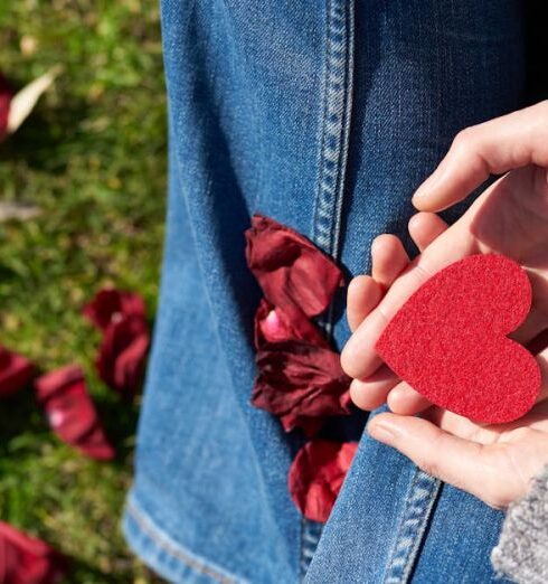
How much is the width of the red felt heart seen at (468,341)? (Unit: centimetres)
7.3 cm.

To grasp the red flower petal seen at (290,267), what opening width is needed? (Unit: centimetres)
3.3 cm.

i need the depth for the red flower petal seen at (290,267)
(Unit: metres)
0.634 m.

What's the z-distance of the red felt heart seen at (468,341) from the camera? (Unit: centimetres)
60.4 cm.

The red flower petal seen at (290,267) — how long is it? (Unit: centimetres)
5.2 cm.

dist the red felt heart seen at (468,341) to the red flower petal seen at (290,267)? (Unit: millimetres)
92 mm.

